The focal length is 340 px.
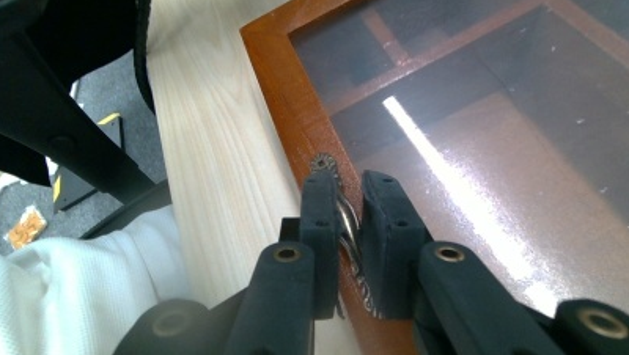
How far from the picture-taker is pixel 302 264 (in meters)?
0.067

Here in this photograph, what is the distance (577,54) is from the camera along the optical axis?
0.184m

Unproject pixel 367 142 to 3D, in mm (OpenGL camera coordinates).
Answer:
(31, 21, -199)

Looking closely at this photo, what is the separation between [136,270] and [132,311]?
3.7 centimetres

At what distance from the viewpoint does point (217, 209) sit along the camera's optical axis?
0.734 feet

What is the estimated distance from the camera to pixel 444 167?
181mm

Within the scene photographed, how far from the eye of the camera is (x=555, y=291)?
12.8 centimetres

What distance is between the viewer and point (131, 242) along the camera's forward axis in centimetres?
32.4

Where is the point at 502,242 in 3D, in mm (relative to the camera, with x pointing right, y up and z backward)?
(86, -30, -155)

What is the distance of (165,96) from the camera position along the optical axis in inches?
11.43

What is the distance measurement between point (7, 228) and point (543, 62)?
197.5 cm

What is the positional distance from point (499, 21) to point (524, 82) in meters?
0.048

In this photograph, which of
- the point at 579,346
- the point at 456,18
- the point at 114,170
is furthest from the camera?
the point at 114,170

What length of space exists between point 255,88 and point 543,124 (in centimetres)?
18.8

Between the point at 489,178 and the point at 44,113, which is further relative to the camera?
the point at 44,113

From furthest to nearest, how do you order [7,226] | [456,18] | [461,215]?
1. [7,226]
2. [456,18]
3. [461,215]

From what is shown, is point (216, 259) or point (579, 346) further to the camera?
point (216, 259)

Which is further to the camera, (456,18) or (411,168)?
(456,18)

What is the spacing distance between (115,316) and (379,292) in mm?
267

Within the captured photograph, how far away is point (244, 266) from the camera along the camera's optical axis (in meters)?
0.199

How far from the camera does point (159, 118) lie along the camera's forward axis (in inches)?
11.09

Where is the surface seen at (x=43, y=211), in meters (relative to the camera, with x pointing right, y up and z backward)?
(-1.154, -0.144, -1.446)

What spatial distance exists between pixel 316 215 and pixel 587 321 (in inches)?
2.17
